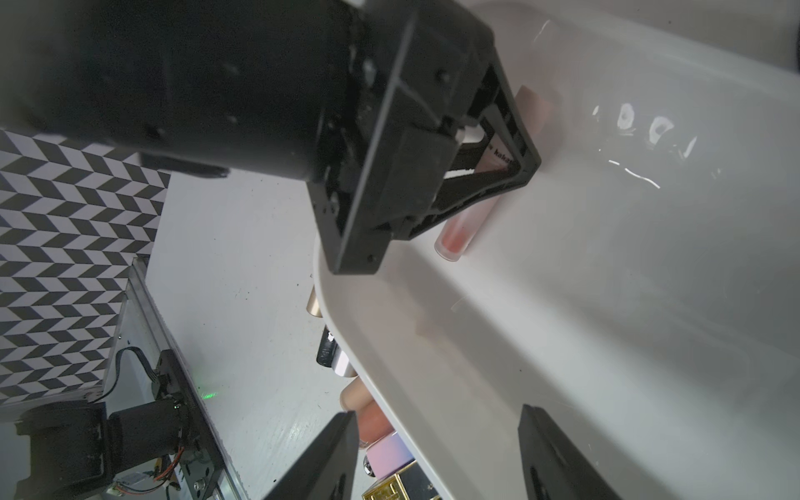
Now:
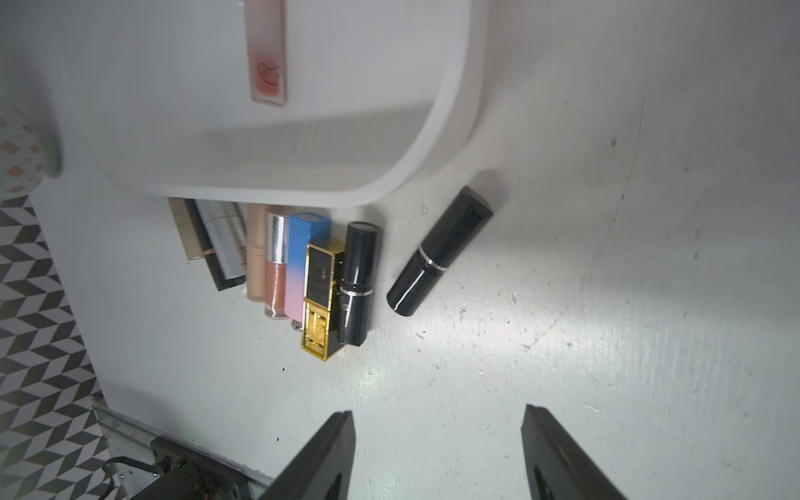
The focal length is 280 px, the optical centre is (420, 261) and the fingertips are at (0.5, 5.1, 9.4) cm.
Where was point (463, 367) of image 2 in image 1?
out of view
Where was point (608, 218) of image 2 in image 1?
out of view
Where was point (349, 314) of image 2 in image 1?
out of view
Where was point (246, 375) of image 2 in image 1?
[283, 409]
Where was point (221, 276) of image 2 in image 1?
[327, 353]
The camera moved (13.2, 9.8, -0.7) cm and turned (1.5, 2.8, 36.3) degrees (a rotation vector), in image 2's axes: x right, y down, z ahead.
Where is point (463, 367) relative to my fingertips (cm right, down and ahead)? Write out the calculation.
Same point in image 1: out of view, so can't triangulate
Depth ≈ 17.5 cm
Right of the camera ≈ 2.7 cm
Down from the camera ≈ 6.2 cm
From the fingertips = (right, down, depth) - fingertips = (2.7, 6.2, 17.5) - (0.5, 5.1, 9.4) = (2.2, 1.1, 8.1) cm
Is that point where the fingertips would close? no
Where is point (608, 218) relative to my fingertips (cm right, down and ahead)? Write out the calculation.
Same point in image 1: out of view, so can't triangulate
Depth ≈ 12.9 cm
Right of the camera = (x - centre x) × depth / focal length = (608 - 420) × 12.9 / 280 = 8.7 cm
Down from the camera = (y - centre y) × depth / focal length = (218 - 261) × 12.9 / 280 = -2.0 cm
From the fingertips = (right, down, depth) - fingertips = (8.7, -2.0, 12.9) - (0.5, 5.1, 9.4) = (8.2, -7.1, 3.5) cm
Is that point where the fingertips would close? no
